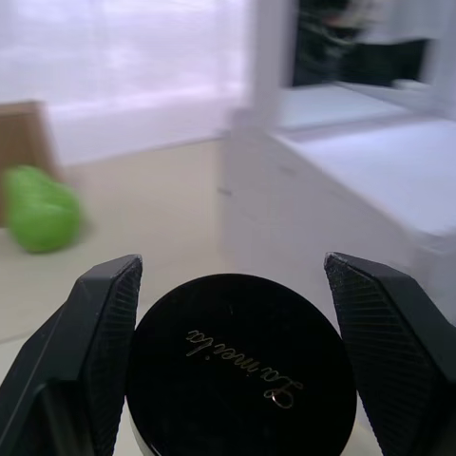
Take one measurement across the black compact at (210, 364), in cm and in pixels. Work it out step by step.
True size ~ 4.6 cm
Edges: (129, 364), (350, 364)
Size in pixels = 350 - 129 = 221 px
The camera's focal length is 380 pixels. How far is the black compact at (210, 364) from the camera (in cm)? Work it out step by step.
Distance from the camera = focal length * true size / size in pixels = 380 * 4.6 / 221 = 7.9 cm
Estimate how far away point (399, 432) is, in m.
0.062
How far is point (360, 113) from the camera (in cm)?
25.5
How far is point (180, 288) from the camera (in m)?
0.090
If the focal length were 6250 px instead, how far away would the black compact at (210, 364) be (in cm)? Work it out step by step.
Distance from the camera = focal length * true size / size in pixels = 6250 * 4.6 / 221 = 130.1 cm
